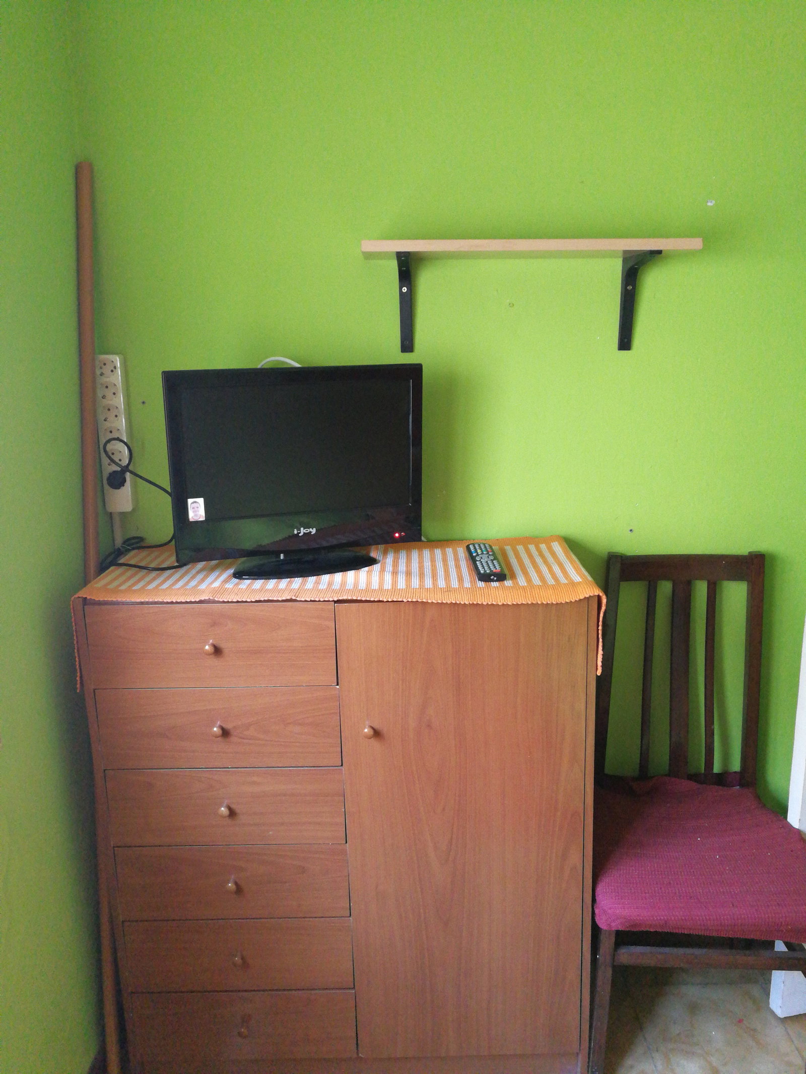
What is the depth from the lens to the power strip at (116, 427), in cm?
165.0
